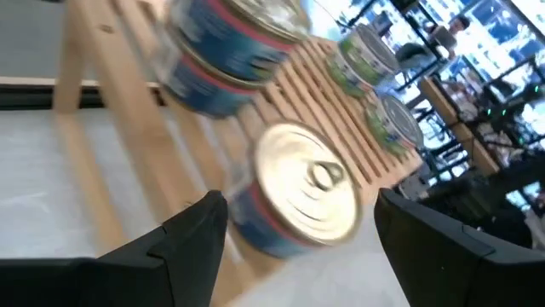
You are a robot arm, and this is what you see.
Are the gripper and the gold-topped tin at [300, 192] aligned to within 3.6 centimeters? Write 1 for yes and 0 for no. 1
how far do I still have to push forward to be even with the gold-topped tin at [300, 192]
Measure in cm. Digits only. 4
